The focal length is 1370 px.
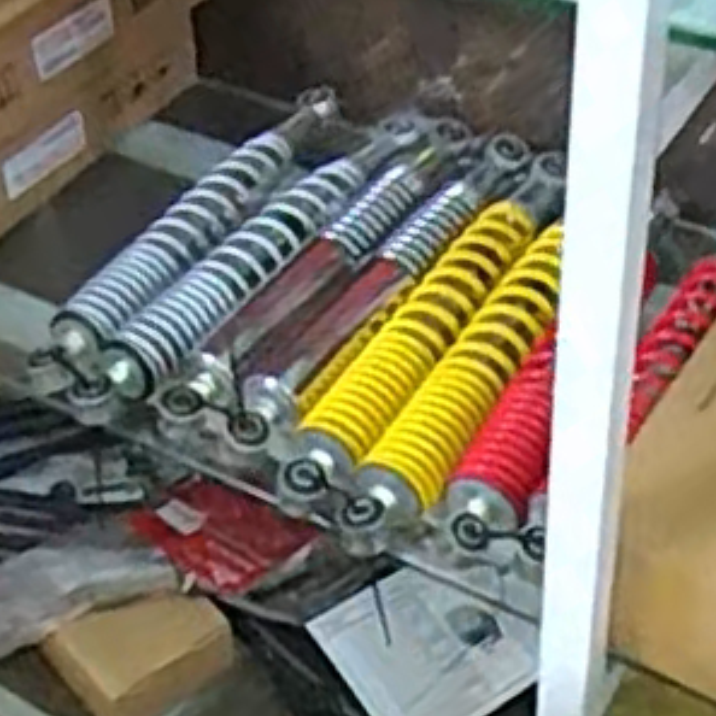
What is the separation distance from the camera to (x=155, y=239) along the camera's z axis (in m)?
0.916

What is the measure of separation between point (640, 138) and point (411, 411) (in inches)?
13.03

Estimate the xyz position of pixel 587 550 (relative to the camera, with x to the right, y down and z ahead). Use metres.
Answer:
(0.104, 0.086, 0.637)

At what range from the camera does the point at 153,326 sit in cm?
85.7

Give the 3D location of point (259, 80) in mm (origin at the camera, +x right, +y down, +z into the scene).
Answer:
(-82, -230, 1117)

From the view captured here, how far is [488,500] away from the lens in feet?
2.475

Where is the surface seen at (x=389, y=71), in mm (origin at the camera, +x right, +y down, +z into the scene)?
(26, -242, 1133)

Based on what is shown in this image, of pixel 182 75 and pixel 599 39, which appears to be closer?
pixel 599 39

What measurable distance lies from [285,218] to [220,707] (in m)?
0.415

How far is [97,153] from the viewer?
111.0 cm

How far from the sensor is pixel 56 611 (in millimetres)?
1148

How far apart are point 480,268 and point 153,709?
1.535 ft

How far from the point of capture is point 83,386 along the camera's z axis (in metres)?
0.829

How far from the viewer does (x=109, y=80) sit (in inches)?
39.98

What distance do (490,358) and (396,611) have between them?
40.1 cm

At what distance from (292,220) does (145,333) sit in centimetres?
14.7

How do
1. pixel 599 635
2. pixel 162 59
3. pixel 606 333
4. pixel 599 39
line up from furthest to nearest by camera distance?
1. pixel 162 59
2. pixel 599 635
3. pixel 606 333
4. pixel 599 39

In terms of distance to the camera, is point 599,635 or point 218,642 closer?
point 599,635

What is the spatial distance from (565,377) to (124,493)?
0.708 m

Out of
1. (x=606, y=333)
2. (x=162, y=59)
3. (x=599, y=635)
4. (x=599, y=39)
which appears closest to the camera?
(x=599, y=39)

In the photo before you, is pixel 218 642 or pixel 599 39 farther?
pixel 218 642

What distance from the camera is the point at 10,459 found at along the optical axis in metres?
1.245

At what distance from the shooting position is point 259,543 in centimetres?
113.0
